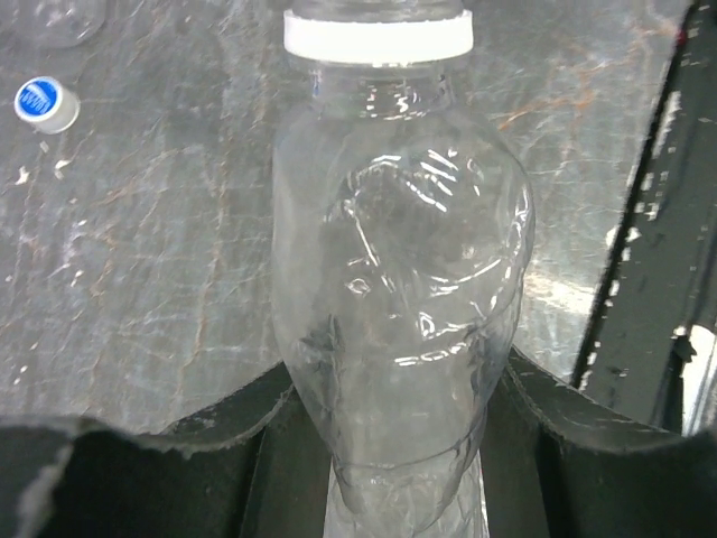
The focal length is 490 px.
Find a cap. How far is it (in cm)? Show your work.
Pixel: (46, 101)
Edges: (31, 124), (62, 85)
Apparent size = sqrt((62 - 31)^2 + (124 - 85)^2) = 50 px
Actual size: about 2.9 cm
Distance from the camera = focal length * actual size / apparent size = 490 * 2.9 / 50 = 28.4 cm
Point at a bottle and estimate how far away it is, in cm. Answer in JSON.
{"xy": [402, 202], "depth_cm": 7.6}
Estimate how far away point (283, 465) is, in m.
0.079
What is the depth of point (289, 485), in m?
0.083
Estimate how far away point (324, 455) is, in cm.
11.0
